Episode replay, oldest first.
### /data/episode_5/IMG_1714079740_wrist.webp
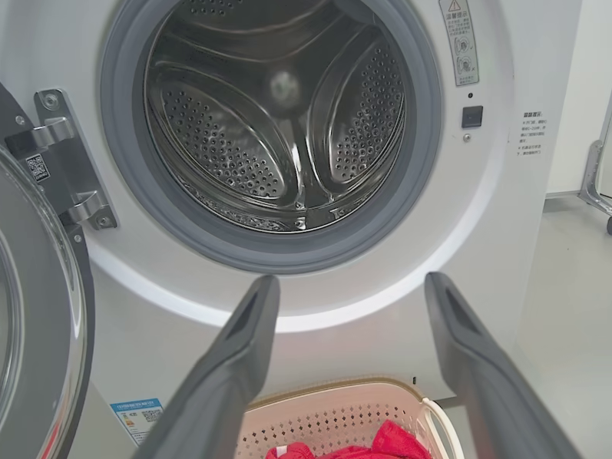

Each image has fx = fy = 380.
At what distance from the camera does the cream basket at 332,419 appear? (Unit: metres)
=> 0.498 m.
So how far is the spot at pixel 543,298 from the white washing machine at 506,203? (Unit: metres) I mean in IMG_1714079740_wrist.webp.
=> 0.601 m.
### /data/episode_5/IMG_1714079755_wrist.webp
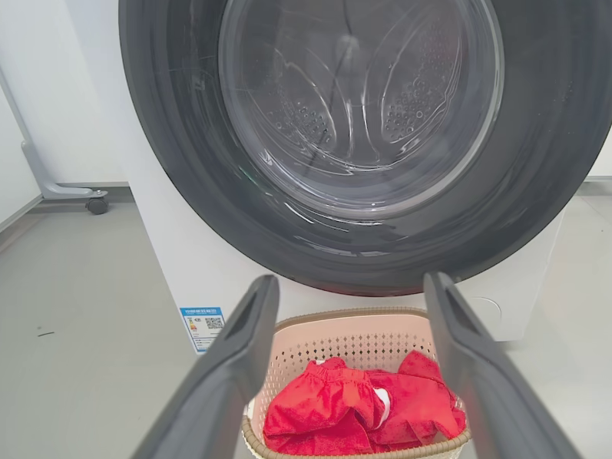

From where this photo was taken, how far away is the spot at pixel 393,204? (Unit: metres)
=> 0.452 m.
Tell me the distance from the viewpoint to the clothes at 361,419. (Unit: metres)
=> 0.450 m.
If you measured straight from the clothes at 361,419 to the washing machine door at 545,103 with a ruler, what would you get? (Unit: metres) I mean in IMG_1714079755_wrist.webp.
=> 0.401 m.
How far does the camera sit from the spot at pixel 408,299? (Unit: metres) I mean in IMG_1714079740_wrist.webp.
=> 0.460 m.
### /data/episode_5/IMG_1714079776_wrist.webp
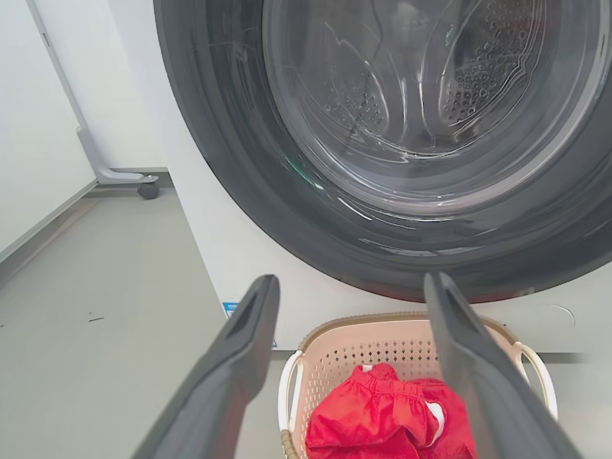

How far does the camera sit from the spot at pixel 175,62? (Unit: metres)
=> 0.372 m.
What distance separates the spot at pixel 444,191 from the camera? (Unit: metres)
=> 0.396 m.
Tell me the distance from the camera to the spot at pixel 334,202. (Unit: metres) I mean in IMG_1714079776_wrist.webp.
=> 0.408 m.
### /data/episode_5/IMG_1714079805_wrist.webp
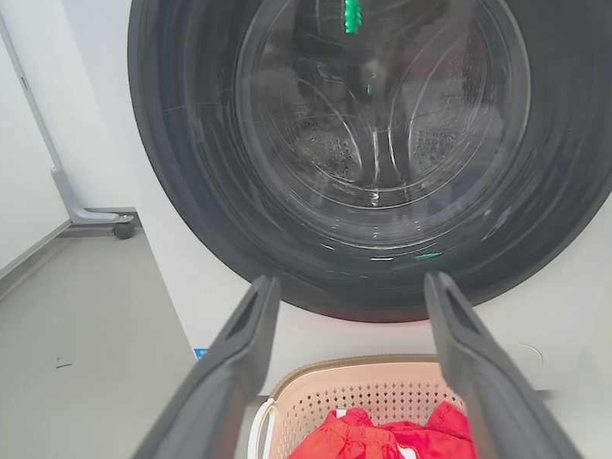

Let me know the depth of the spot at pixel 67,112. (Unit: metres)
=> 1.140 m.
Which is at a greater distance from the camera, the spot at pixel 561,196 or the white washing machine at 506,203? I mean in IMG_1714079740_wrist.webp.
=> The spot at pixel 561,196.
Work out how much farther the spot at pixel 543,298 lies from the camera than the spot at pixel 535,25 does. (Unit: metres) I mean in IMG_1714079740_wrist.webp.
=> 0.520 m.
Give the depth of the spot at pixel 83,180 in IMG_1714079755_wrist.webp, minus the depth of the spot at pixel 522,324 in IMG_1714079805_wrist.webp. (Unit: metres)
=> 0.795 m.
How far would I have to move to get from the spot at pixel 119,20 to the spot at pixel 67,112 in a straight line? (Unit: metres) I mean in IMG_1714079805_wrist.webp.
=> 0.929 m.
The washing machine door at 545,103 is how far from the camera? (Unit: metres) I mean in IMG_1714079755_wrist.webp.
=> 0.322 m.
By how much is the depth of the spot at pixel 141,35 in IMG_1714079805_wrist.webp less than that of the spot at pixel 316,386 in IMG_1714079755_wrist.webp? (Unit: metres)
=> 0.131 m.
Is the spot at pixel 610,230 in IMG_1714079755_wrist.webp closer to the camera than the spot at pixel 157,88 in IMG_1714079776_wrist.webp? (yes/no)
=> No.
